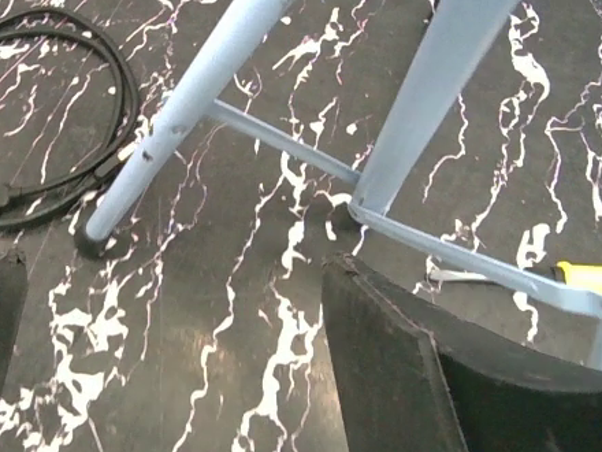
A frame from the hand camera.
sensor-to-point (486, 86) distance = 39 centimeters
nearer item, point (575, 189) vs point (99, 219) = point (99, 219)
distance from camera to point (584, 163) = 38 centimeters
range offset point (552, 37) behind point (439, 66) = 21 centimeters
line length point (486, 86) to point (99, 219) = 25 centimeters
